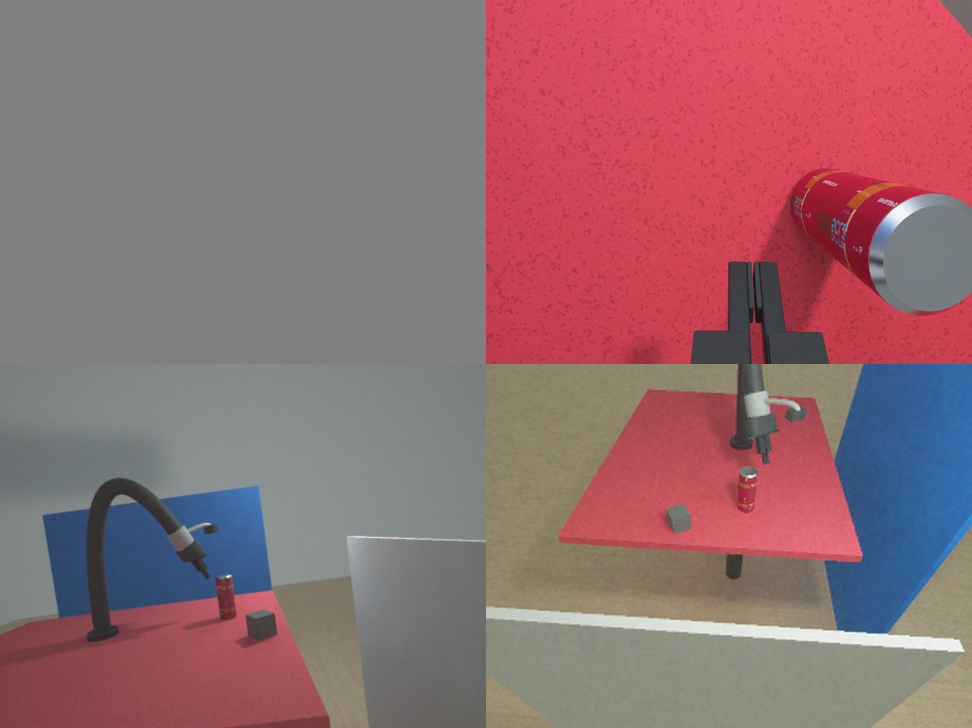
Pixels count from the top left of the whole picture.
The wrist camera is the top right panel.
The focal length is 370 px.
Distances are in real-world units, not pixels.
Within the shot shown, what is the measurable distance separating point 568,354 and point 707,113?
0.208 meters

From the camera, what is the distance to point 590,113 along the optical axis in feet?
0.852

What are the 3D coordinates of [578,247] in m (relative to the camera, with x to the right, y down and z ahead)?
(-0.109, 0.047, 0.270)

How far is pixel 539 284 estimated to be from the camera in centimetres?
27.0

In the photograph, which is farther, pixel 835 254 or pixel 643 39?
pixel 643 39

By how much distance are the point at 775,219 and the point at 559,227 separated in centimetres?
15.8

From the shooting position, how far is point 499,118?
10.01 inches

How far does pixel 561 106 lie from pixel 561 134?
0.019 metres

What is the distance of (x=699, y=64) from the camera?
0.263 m

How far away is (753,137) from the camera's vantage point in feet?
0.895

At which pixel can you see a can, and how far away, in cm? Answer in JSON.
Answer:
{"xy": [890, 237], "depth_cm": 14.8}

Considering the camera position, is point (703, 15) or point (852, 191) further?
point (703, 15)

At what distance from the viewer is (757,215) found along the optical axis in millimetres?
280

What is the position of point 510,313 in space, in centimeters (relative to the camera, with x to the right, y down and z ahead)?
(-16.0, 9.6, 27.1)

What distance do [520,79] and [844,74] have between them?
22.9cm

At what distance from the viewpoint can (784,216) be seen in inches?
11.11

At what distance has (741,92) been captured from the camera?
0.268 meters
